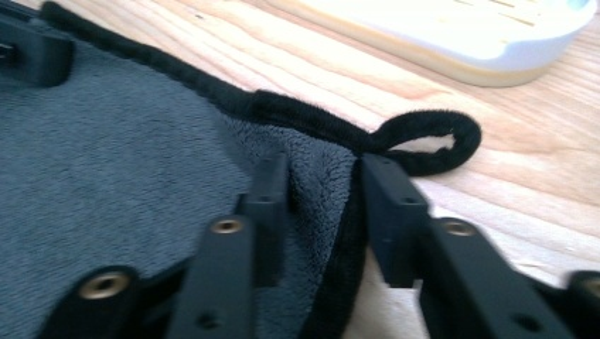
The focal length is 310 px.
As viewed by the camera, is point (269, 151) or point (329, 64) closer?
point (269, 151)

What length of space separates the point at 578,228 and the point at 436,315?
0.258 feet

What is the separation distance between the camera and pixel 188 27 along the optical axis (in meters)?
0.176

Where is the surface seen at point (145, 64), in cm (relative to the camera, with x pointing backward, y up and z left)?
(-14.3, 5.0, 7.2)

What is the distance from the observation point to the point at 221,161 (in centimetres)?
10.7

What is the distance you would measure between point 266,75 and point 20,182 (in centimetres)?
10.6

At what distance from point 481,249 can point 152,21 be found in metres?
0.202

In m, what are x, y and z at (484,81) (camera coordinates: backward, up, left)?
(-0.134, 0.039, -0.081)

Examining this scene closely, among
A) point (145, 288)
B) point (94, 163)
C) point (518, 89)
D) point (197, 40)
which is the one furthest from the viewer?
point (197, 40)

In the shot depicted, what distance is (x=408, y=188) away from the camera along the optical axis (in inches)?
3.06

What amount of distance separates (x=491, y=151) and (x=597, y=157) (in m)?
0.038

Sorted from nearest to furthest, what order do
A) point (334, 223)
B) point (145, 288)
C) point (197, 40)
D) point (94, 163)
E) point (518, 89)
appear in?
point (145, 288)
point (334, 223)
point (94, 163)
point (518, 89)
point (197, 40)

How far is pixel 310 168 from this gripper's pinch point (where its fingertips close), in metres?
0.017

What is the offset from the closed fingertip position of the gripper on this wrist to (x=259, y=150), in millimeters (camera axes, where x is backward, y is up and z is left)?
(5, 15, 23)

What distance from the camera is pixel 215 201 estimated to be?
99 millimetres

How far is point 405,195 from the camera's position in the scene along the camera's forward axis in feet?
0.243

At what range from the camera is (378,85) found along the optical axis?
0.142 meters

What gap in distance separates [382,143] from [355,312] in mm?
54

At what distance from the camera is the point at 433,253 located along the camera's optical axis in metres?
0.064

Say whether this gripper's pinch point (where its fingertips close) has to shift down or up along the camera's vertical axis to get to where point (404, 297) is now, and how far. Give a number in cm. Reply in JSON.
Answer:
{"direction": "down", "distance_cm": 3.2}

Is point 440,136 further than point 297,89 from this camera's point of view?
No

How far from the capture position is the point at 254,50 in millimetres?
161

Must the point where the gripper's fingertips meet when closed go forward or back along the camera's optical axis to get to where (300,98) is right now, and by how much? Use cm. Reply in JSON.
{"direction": "forward", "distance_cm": 2.9}

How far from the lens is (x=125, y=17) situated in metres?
0.187

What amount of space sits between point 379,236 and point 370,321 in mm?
32

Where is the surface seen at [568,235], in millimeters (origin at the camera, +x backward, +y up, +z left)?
(-102, -22, -90)

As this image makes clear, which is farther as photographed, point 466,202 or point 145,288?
point 466,202
